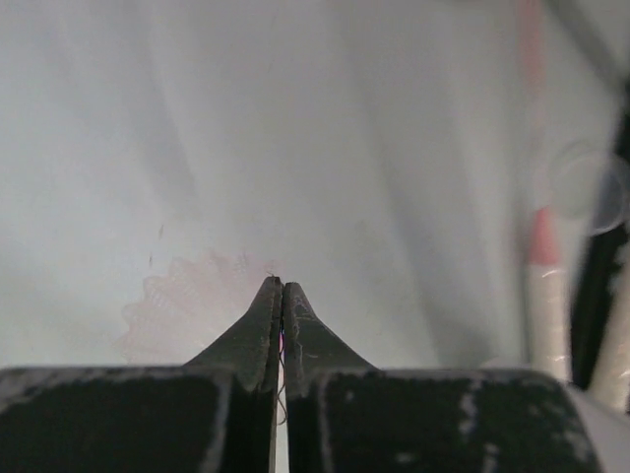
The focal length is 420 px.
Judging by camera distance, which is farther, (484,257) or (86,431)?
(484,257)

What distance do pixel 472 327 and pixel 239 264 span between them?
0.653 ft

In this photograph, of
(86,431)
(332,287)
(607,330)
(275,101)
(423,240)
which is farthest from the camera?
(607,330)

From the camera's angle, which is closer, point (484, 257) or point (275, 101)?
point (275, 101)

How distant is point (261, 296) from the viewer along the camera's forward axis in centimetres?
12.3

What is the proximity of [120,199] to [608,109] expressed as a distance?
1.342ft

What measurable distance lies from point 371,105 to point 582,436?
0.959 feet

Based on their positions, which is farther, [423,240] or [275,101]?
[423,240]

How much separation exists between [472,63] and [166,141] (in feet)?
0.781

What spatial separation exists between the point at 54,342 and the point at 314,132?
8.24 inches

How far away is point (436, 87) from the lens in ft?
1.056

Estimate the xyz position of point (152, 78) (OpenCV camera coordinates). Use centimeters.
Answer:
(-9.9, -9.6, 25.0)

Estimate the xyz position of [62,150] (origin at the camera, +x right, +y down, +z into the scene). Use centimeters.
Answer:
(-14.6, -5.0, 23.5)

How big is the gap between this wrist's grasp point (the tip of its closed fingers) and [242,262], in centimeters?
13.4

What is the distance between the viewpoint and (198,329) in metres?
0.269

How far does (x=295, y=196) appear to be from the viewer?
11.33 inches

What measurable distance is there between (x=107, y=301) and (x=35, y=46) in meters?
0.150

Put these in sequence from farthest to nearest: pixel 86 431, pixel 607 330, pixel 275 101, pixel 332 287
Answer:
1. pixel 607 330
2. pixel 332 287
3. pixel 275 101
4. pixel 86 431

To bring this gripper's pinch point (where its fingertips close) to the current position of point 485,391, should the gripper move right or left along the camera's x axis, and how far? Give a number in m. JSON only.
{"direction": "right", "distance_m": 0.025}

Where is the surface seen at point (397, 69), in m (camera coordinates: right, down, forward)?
(0.059, -0.121, 0.309)

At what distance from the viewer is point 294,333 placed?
0.308 ft

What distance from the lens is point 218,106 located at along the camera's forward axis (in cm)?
26.5

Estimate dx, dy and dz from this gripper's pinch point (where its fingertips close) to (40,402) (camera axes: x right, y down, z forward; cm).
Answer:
(-0.9, -0.5, -11.8)

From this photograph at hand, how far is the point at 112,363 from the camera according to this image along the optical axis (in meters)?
0.252

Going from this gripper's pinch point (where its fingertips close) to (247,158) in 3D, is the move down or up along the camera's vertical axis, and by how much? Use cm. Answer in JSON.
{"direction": "up", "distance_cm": 6.9}

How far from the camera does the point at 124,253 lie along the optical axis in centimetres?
25.1

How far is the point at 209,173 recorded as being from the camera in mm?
266
